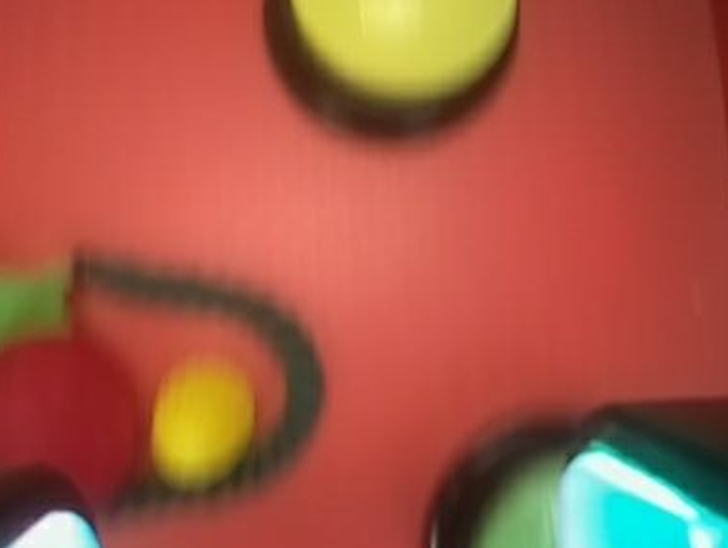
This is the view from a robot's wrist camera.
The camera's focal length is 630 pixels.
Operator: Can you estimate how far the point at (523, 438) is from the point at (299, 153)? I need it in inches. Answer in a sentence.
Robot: The straight-line distance between the point at (299, 153) and the point at (523, 438) is 4.8in.
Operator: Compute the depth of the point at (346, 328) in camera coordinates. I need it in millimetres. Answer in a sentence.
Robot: The point at (346, 328) sits 213mm from the camera.
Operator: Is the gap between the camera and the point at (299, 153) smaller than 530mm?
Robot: Yes
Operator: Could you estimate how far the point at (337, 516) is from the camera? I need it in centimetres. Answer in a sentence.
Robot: The camera is separated from the point at (337, 516) by 20.8cm.
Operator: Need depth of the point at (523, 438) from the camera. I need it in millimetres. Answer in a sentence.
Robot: The distance from the camera to the point at (523, 438) is 208mm.
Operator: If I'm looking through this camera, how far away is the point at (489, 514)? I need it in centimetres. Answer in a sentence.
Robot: The estimated depth of the point at (489, 514) from the camera is 18.7cm.
